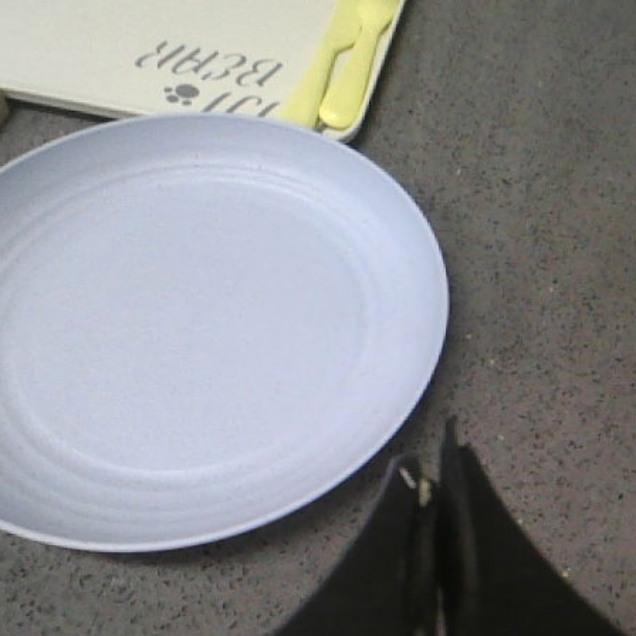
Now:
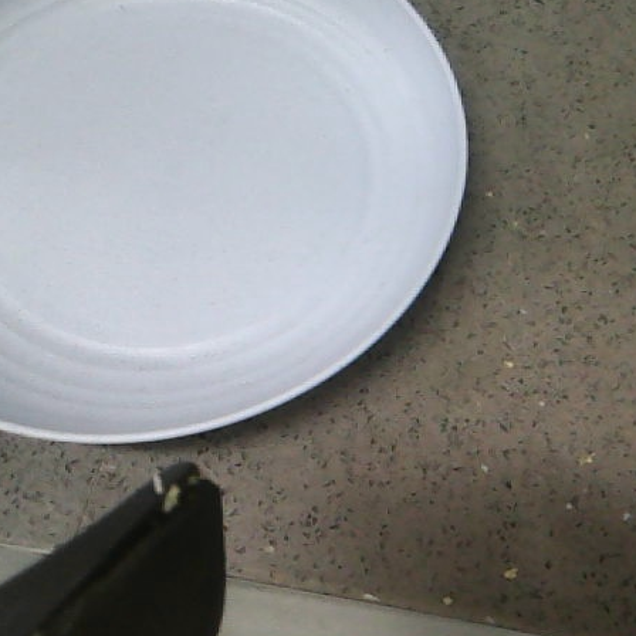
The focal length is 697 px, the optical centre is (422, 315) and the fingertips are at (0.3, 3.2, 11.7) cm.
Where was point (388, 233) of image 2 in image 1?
[380, 368]
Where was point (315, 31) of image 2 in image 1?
[321, 206]
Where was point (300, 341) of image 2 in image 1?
[301, 462]
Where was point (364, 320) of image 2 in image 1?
[358, 443]
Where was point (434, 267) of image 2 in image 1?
[421, 396]
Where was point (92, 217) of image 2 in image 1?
[121, 358]
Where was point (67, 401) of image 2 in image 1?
[87, 517]
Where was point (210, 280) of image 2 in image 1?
[222, 410]
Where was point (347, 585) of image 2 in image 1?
out of view
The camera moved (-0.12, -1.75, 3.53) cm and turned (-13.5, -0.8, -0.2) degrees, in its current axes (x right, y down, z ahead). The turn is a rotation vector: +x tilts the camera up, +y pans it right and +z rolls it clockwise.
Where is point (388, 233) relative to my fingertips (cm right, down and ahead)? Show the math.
Match in image 1: (380, 368)
Lens distortion: small
Without the rotation = (380, 368) rotated by (13.5, 0.8, 0.2) degrees = (390, 203)
Parallax in y = 203 - 233 = -30 px
Pixels from centre = 203 - 315 = -112 px
Depth = (focal length * move down - pixels from centre * move ahead) / parallax = (697 * (-1.75) - (-112) * 3.53) / (-30) = (-1219.75 - (-395.36)) / (-30) = -824.39 / (-30) = 27.5 cm
Right of the camera = (x - centre x) * depth / focal length = (388 - 422) * 27.5 / 697 = -1.3 cm
Down from the camera = (y - centre y) * depth / focal length = (233 - 315) * 27.5 / 697 = -3.2 cm
From the fingertips = (right, down, depth) - fingertips = (-1.3, -3.2, 27.5) - (0.3, 3.2, 11.7) = (-1.6, -6.4, 15.8) cm
Between the fingers? no
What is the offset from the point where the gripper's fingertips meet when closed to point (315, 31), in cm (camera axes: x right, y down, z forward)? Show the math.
Match in image 1: (321, 206)
Lens distortion: small, but the shift is too small to rely on once the turn is undone
Estimated depth ~ 30.2 cm
Right of the camera = (x - centre x) * depth / focal length = (315 - 422) * 30.2 / 697 = -4.6 cm
Down from the camera = (y - centre y) * depth / focal length = (31 - 315) * 30.2 / 697 = -12.3 cm
From the fingertips = (right, down, depth) - fingertips = (-4.6, -12.3, 30.2) - (0.3, 3.2, 11.7) = (-4.9, -15.5, 18.5) cm
Between the fingers? no
